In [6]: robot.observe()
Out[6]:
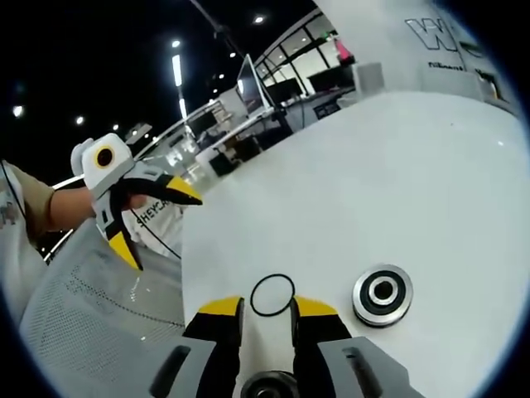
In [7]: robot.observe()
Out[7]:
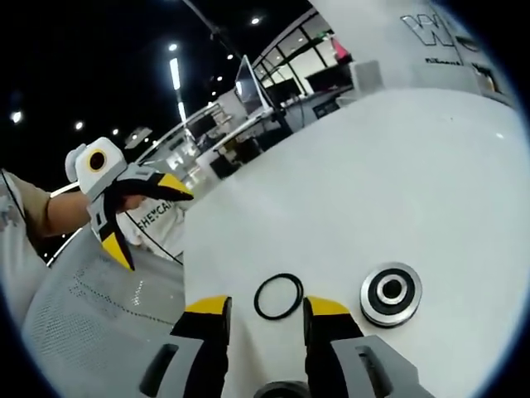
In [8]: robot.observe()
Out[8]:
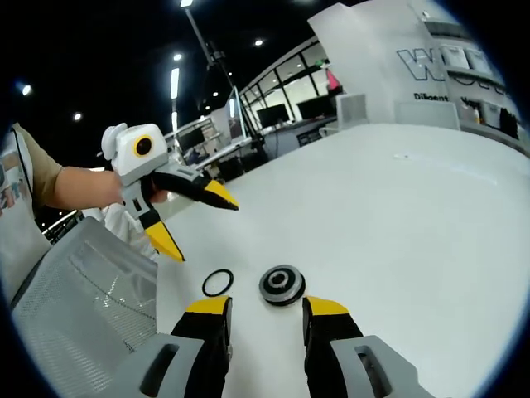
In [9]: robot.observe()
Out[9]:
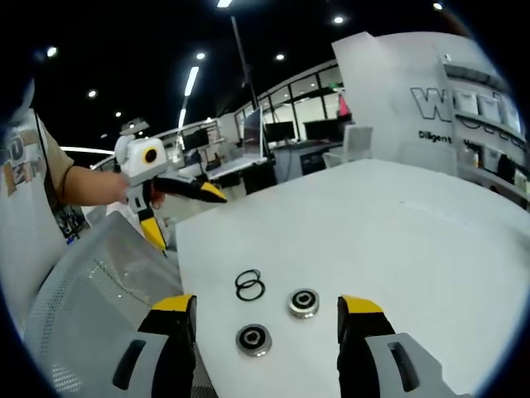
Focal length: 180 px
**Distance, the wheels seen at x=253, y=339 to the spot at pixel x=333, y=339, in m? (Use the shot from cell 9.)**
0.096 m

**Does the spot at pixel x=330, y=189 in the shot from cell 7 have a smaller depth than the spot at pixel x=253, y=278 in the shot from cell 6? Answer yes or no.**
No

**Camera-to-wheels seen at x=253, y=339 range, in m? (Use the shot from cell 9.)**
0.163 m

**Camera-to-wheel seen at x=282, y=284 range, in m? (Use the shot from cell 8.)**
0.146 m

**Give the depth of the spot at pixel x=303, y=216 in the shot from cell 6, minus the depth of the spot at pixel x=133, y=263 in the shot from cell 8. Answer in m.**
-0.053 m

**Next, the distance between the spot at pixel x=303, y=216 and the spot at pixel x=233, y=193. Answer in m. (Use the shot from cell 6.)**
0.218 m

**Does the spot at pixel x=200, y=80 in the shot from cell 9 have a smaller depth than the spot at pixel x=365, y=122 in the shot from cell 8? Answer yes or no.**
No

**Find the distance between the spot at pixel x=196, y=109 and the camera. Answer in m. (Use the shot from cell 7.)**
4.028 m

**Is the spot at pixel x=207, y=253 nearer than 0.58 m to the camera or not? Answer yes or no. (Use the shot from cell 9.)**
Yes

